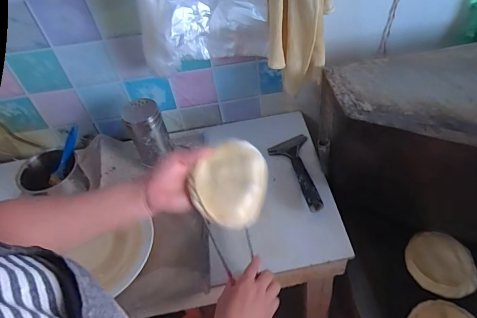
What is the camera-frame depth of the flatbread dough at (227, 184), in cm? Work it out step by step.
Edges: (230, 139), (230, 230)
Real span across the line of sight ≈ 13.0 cm
Apparent span = 230 - 139 = 91 px
Focal length ≈ 350 px
Depth = focal length · real span / apparent span = 350 · 13.0 / 91 = 50.0 cm
